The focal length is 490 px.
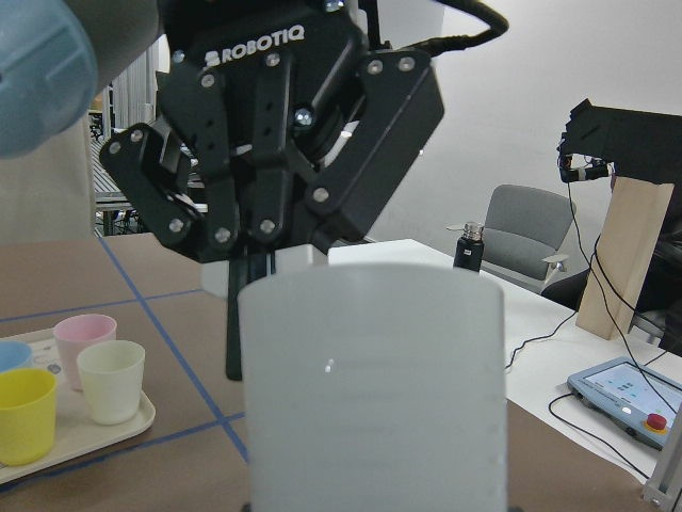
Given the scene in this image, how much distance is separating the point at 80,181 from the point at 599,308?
5.384 feet

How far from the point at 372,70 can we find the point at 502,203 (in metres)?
2.600

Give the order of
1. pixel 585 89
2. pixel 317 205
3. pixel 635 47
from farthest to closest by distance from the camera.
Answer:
pixel 585 89
pixel 635 47
pixel 317 205

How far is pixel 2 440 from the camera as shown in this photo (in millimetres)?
510

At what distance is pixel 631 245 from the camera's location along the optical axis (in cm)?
116.8

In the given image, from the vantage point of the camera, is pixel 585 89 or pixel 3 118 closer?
pixel 3 118

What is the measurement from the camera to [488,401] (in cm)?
11.7

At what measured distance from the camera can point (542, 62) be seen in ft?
8.580

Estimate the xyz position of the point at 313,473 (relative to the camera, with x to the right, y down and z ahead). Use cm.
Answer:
(-0.6, 4.9, 11.1)

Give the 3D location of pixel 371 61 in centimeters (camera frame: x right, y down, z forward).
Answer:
(1.0, -6.4, 16.4)

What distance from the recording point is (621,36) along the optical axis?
2288mm

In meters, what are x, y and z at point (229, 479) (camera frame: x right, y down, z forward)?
(-0.126, 0.252, 0.552)

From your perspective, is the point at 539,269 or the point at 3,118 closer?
the point at 3,118

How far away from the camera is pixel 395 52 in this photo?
16.1 cm

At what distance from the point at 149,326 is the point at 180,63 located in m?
0.736

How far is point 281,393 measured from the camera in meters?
0.115

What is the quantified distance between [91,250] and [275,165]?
1149 mm

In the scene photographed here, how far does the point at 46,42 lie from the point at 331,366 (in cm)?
14.3

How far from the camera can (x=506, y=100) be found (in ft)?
9.228

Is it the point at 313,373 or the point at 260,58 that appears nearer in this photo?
the point at 313,373

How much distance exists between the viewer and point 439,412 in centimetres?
11.0

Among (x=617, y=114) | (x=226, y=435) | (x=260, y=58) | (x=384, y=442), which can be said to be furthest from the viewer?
(x=617, y=114)

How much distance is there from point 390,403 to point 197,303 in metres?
0.894
